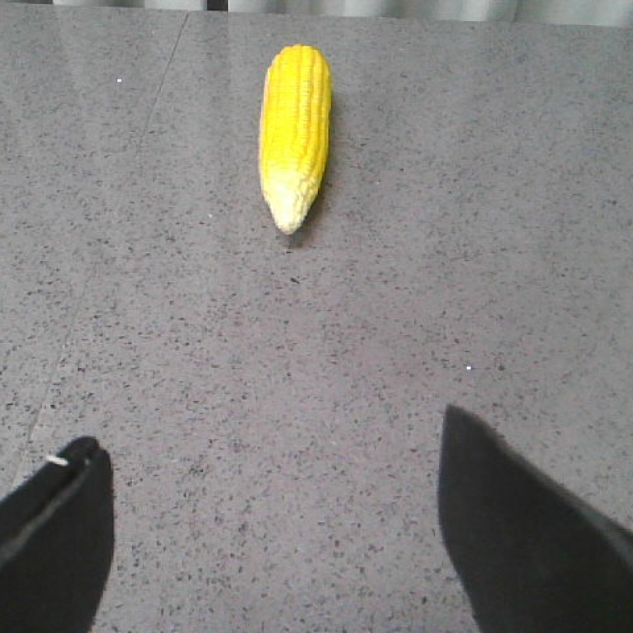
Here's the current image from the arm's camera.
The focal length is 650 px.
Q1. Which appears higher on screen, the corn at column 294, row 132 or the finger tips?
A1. the corn at column 294, row 132

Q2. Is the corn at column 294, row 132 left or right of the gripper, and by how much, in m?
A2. 0.012 meters to the right

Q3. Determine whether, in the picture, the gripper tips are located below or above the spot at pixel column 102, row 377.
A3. below

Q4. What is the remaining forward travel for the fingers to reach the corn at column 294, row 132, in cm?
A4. 33.6 centimeters

